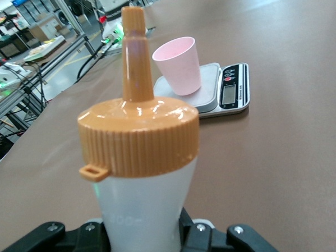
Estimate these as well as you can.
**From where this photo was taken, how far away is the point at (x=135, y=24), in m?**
About 0.078 meters.

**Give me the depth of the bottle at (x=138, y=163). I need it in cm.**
About 7.2 centimeters.

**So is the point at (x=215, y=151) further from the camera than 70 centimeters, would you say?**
No.

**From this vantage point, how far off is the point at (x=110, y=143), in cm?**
About 7.1 centimeters.

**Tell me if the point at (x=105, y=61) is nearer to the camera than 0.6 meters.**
No.

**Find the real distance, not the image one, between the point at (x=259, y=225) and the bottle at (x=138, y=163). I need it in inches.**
About 8.5 inches.

